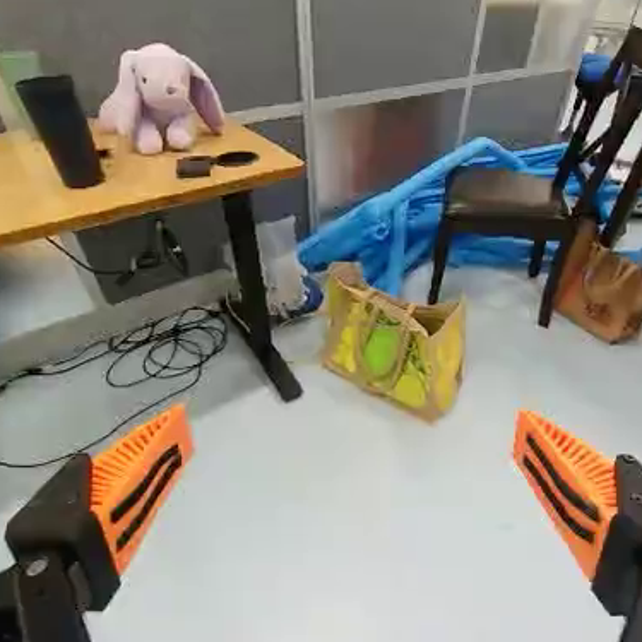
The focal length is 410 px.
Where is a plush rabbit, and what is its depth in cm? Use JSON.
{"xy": [161, 88], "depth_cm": 81.7}
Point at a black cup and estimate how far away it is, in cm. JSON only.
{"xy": [48, 96], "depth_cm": 66.0}
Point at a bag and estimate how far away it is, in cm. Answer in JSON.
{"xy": [612, 297], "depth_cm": 144.0}
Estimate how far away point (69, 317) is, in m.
1.361
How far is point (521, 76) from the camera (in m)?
2.052
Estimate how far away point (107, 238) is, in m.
1.299
